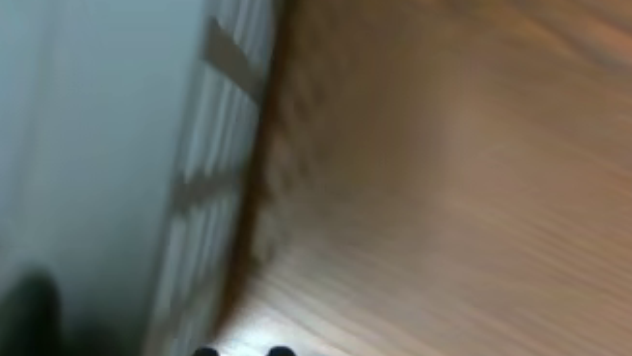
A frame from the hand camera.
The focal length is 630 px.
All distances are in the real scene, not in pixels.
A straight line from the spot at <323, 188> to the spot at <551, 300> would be 0.122 metres long.
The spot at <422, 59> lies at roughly 0.322 metres from the camera.
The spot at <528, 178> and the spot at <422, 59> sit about 0.078 metres from each other.
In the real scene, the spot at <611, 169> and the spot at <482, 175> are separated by 0.059 metres, point to point.
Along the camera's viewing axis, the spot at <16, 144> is 0.314 metres out.
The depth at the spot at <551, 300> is 0.321 metres.
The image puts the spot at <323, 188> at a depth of 0.328 metres.
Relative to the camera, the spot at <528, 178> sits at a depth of 0.320 metres.
